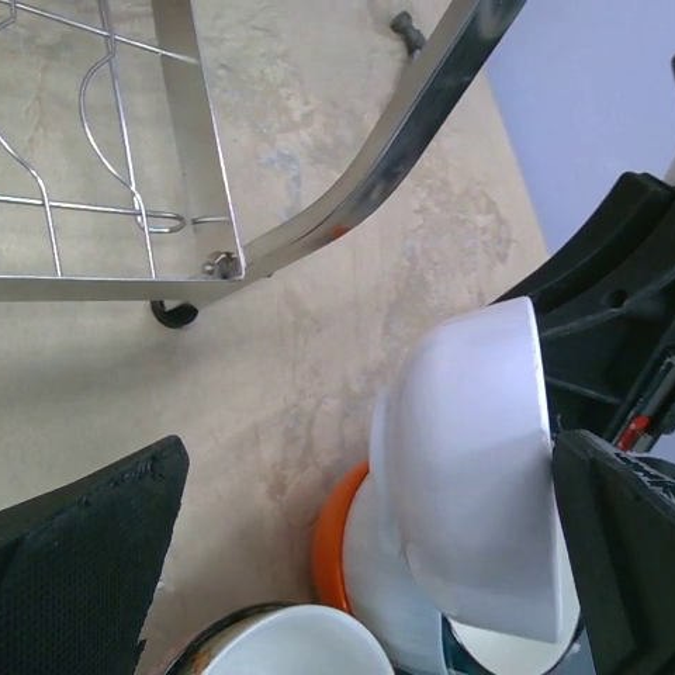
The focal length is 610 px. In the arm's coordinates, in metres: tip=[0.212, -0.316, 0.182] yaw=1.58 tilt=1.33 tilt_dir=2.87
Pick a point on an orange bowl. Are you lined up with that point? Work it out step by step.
Orange bowl: pixel (336, 529)
Going straight down, the gripper lands at: (87, 501)
Offset right in the picture ≈ 0.100 m
Offset up in the picture ≈ -0.008 m
Picture right, in the arm's axes = (cos(yaw), sin(yaw)) = (cos(1.58), sin(1.58)) = (-0.009, 1.000)
Picture up, in the arm's axes = (-sin(yaw), cos(yaw)) = (-1.000, -0.009)
Move = offset right · picture right + offset up · picture up = 0.100 · (-0.009, 1.000) + (-0.008) · (-1.000, -0.009) = (0.007, 0.100) m
Goal = tip + move = (0.212, -0.316) + (0.007, 0.100) = (0.219, -0.216) m
Distance to move = √(0.007² + 0.100²) = 0.100 m
Lined up (within 0.02 m)? 0.100 ≥ 0.02, so no
